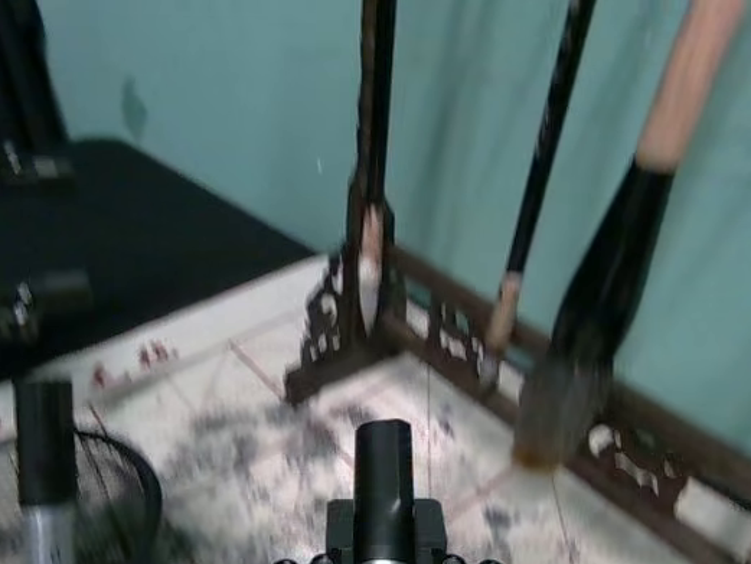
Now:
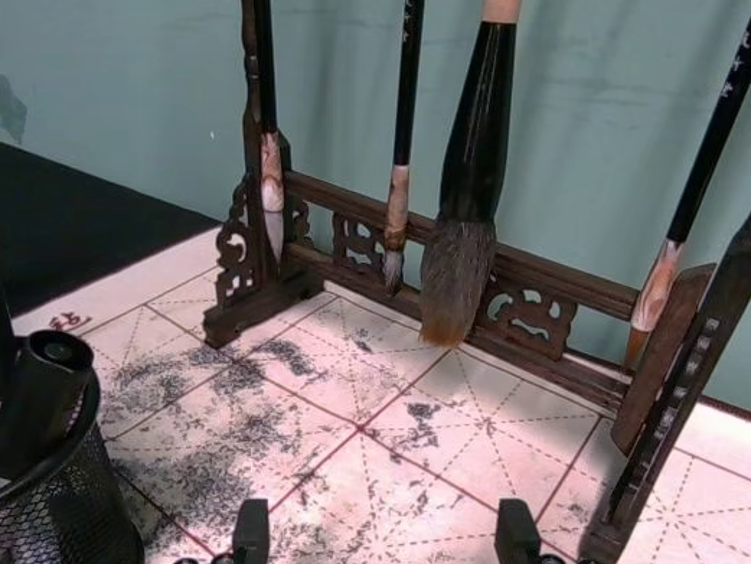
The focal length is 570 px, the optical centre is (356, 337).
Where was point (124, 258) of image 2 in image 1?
[217, 287]
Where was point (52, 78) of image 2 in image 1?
[173, 87]
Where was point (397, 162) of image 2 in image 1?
[510, 268]
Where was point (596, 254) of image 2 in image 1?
[726, 368]
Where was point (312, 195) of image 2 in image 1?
[411, 271]
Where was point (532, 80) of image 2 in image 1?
[680, 168]
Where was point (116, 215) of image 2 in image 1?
[215, 234]
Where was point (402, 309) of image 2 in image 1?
[494, 409]
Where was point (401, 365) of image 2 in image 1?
[484, 460]
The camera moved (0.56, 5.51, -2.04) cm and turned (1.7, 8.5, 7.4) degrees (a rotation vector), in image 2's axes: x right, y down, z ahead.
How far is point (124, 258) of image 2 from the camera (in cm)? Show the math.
Match in image 1: (217, 287)
Lens distortion: small
Without the rotation = (217, 287) rotated by (-1.7, -8.5, -7.4) degrees = (119, 327)
Parallax in y = 327 - 258 = 69 px
Pixels from centre = 327 - 337 = -10 px
Depth = (focal length · move down - pixels from centre · move ahead) / parallax = (570 · 5.51 - (-10) · (-2.04)) / 69 = (3140.7 - 20.4) / 69 = 3120.3 / 69 = 45.2 cm
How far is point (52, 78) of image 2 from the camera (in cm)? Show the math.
Match in image 1: (173, 87)
Lens distortion: small
Without the rotation = (173, 87) rotated by (-1.7, -8.5, -7.4) degrees = (45, 124)
Parallax in y = 124 - 78 = 46 px
Pixels from centre = 124 - 337 = -213 px
Depth = (focal length · move down - pixels from centre · move ahead) / parallax = (570 · 5.51 - (-213) · (-2.04)) / 46 = (3140.7 - 434.52) / 46 = 2706.18 / 46 = 58.8 cm
